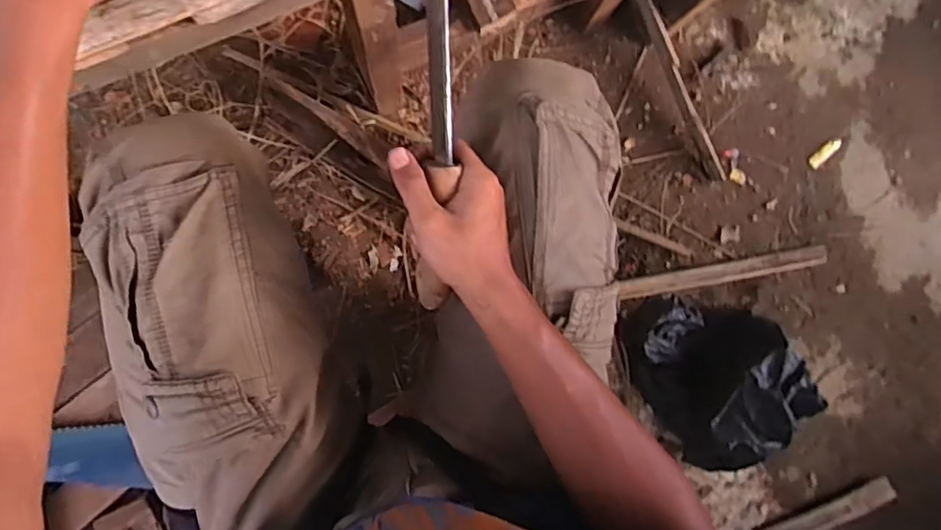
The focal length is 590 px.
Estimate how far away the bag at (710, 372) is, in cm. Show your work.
Opposite edges: (653, 297), (765, 459)
True size ~ 27.8 cm
Apparent size = sqrt((765 - 653)**2 + (459 - 297)**2) = 197 px
Distance from the camera = focal length * true size / apparent size = 590 * 27.8 / 197 = 83.3 cm
